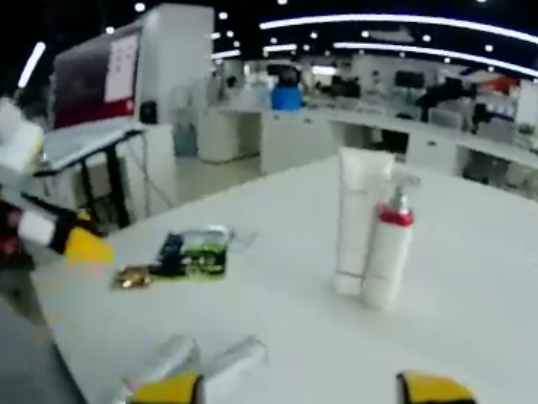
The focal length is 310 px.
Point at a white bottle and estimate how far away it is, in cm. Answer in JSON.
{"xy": [392, 235], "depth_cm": 31.9}
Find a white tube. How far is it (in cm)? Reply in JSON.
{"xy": [363, 169], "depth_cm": 32.2}
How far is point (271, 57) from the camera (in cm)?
522.3
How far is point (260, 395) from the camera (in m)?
0.254
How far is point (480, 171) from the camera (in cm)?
270.4
